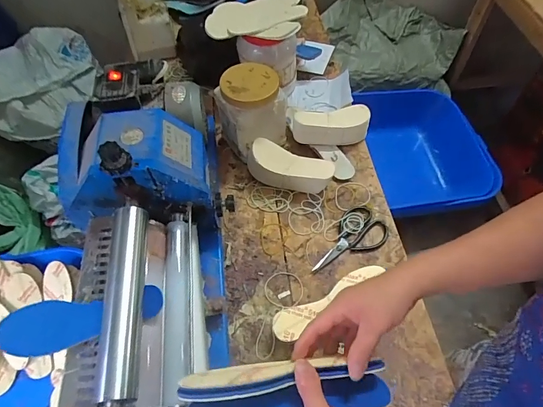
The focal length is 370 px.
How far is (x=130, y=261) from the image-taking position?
1.705 ft

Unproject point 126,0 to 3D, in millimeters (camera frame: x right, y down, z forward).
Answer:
(-361, -507, 914)

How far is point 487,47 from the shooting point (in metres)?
1.577

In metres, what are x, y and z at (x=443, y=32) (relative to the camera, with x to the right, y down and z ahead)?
(0.752, -0.750, 1.605)

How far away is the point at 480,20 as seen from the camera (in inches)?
56.82

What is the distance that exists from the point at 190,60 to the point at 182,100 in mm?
363

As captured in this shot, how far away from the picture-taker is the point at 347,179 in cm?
80.6

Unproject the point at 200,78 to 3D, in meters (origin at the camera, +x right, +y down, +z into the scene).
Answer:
(-0.199, -0.352, 1.032)

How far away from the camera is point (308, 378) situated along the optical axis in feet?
1.203

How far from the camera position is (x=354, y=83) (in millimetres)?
1483

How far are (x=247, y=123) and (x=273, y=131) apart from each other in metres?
0.078

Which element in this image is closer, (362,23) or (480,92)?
(362,23)

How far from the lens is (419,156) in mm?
1625

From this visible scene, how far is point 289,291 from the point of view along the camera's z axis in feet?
2.229

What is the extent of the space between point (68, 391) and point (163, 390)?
0.122 m

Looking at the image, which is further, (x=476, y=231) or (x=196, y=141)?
(x=196, y=141)

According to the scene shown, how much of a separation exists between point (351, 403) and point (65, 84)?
4.647ft

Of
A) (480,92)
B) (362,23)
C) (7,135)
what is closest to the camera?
(7,135)

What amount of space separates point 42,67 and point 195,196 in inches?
43.75

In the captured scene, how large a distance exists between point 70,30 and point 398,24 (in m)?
1.348

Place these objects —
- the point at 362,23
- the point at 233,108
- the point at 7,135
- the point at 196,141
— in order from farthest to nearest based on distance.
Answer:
the point at 362,23
the point at 7,135
the point at 233,108
the point at 196,141

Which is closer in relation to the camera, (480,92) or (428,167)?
(428,167)

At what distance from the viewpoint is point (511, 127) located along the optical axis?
181.1 centimetres
